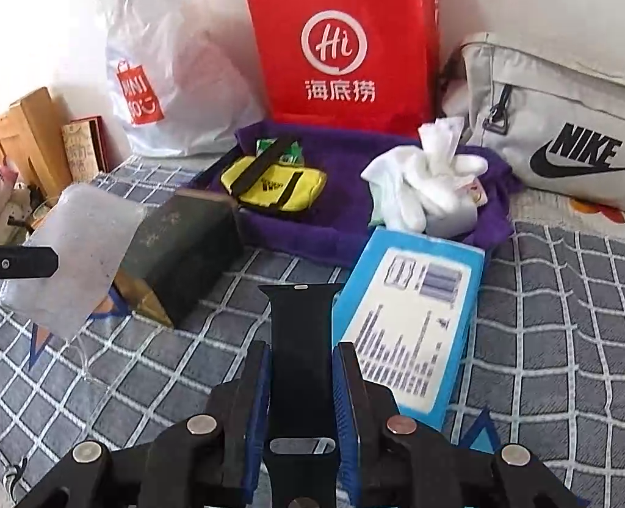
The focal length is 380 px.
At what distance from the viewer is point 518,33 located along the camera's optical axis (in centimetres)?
40.7

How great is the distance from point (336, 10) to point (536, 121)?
269mm

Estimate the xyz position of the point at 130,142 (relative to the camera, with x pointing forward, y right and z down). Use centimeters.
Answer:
(58.4, -31.8, -19.7)

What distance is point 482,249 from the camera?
0.941 feet

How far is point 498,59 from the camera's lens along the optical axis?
36.0 centimetres

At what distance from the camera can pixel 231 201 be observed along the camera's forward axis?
0.344 m

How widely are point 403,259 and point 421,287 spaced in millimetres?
28

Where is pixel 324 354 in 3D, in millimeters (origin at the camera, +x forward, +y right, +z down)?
(118, 4, 32)

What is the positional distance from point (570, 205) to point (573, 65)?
0.563ft

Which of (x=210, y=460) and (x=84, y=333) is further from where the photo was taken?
(x=84, y=333)

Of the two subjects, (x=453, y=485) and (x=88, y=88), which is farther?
(x=88, y=88)

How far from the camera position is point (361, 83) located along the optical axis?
43.7 centimetres

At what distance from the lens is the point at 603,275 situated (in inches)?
11.69

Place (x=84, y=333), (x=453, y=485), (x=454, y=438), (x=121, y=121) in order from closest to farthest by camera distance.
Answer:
(x=453, y=485), (x=454, y=438), (x=84, y=333), (x=121, y=121)

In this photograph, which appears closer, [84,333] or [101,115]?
[84,333]

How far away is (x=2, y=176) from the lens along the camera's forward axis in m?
0.857

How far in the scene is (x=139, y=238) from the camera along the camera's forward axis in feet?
1.024

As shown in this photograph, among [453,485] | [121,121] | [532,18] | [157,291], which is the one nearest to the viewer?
[453,485]

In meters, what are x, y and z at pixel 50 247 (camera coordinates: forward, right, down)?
(0.187, -0.158, -0.004)

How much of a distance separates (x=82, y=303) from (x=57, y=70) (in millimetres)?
934

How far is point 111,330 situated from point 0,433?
16.0 centimetres

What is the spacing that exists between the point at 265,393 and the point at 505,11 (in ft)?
1.829

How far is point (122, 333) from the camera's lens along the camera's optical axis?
1.023 feet
